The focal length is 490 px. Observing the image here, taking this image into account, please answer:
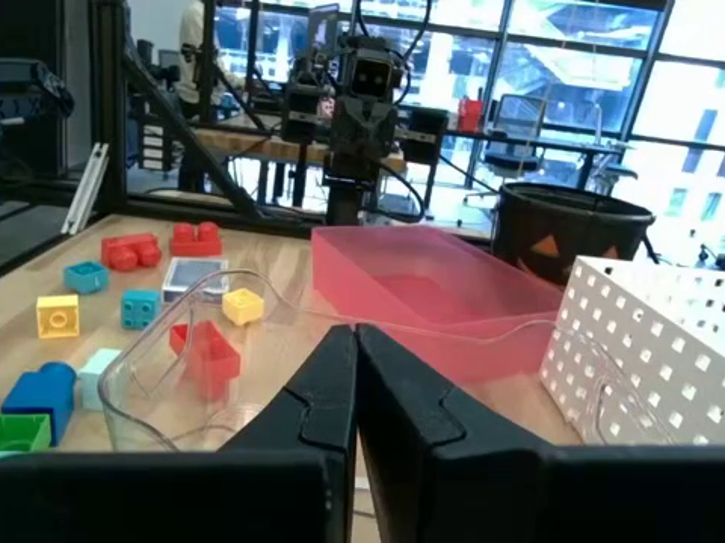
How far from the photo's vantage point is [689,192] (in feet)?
13.10

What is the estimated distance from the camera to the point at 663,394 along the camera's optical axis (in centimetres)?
32.2

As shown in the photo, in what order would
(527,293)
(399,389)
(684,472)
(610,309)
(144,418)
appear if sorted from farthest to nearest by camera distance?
(527,293)
(610,309)
(144,418)
(399,389)
(684,472)

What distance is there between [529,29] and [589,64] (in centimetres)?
52.3

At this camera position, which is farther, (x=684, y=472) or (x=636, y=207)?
(x=636, y=207)

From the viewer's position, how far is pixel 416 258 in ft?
2.24

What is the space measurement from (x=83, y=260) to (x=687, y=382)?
23.25 inches

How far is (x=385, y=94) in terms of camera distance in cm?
58.0

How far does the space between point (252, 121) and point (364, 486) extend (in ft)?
5.60

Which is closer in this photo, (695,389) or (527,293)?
(695,389)

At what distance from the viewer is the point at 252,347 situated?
44.5 centimetres

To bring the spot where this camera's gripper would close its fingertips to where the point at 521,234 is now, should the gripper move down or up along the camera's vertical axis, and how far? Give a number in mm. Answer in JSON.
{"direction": "up", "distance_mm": 62}

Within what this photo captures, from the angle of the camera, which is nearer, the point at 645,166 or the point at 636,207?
the point at 636,207

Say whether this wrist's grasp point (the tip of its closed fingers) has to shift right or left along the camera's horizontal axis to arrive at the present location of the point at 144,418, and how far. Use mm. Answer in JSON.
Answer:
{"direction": "left", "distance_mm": 153}

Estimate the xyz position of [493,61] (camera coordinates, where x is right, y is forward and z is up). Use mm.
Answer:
(979, 3818, 1597)

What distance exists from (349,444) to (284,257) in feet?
2.06

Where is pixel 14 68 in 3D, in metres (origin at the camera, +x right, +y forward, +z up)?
(-0.641, 0.841, 0.375)

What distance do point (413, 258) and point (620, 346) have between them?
1.119 feet

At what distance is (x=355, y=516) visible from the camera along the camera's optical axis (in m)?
0.29

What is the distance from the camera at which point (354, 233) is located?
2.068ft

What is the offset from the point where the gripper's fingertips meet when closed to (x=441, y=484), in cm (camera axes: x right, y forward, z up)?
(0.9, -5.4, -0.5)

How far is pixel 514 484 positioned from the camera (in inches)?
1.58

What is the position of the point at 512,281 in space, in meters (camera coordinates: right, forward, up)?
(0.166, 0.568, -0.011)

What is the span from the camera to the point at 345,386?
75mm

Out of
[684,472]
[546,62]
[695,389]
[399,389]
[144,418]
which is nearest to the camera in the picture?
[684,472]

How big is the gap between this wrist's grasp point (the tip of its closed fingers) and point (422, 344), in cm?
31.3

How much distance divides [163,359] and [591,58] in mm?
4217
